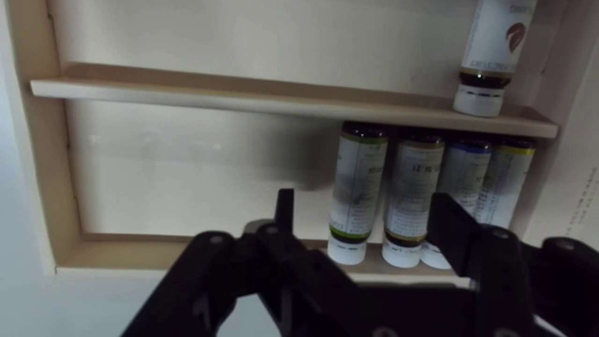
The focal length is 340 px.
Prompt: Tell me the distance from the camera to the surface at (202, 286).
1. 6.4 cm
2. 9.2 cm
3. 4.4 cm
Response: 2. 9.2 cm

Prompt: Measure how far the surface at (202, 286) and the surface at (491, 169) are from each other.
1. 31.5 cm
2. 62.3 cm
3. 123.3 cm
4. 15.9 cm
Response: 4. 15.9 cm

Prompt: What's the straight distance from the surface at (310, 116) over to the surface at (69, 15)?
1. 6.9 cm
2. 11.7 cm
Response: 2. 11.7 cm

